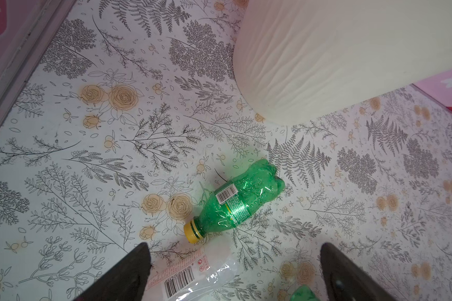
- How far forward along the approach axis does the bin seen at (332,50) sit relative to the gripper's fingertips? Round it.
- Around 12 centimeters
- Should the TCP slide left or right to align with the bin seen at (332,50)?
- Right
